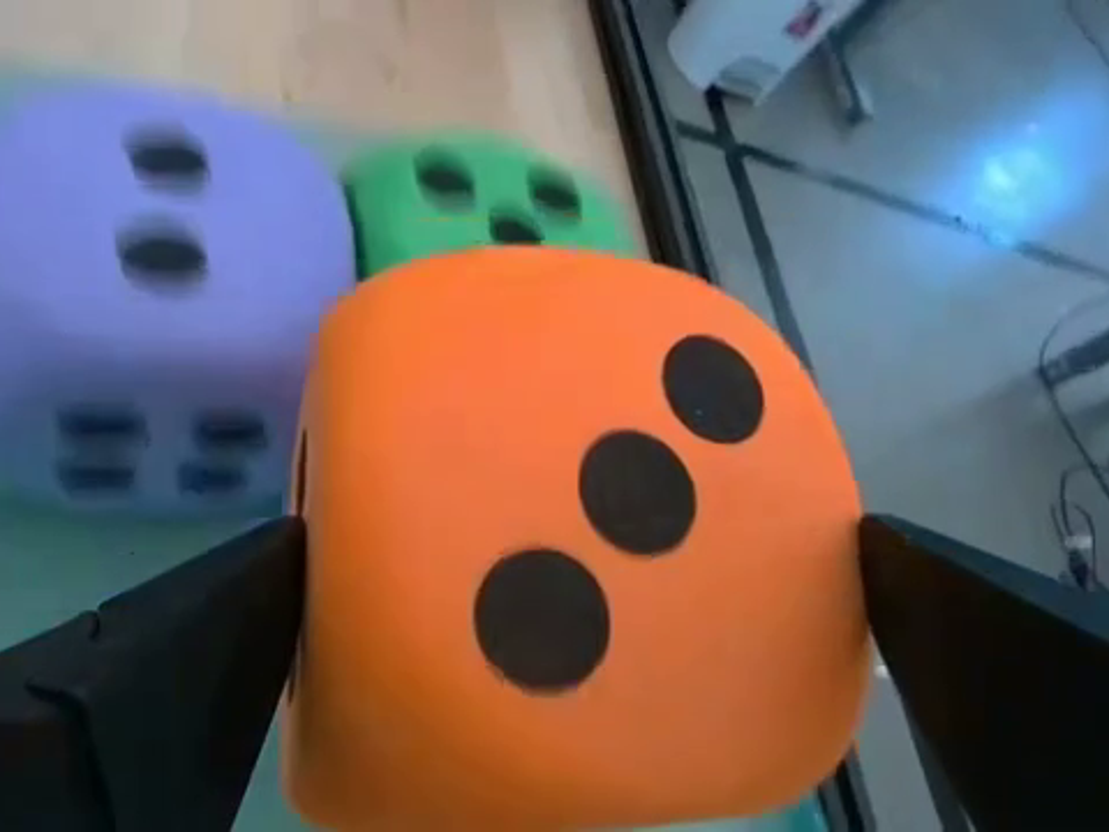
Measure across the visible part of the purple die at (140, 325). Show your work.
Real size ≈ 10.0 cm
Endpoints: (119, 507), (168, 94)
Apparent size = sqrt((168 - 119)^2 + (507 - 94)^2) = 416 px
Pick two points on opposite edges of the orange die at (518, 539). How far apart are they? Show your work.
Real size ≈ 7.4 cm
Endpoints: (310, 539), (853, 539)
Apparent size = 853 - 310 = 543 px
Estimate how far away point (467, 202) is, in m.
0.192
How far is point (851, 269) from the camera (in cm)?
204.6
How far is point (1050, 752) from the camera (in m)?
0.073
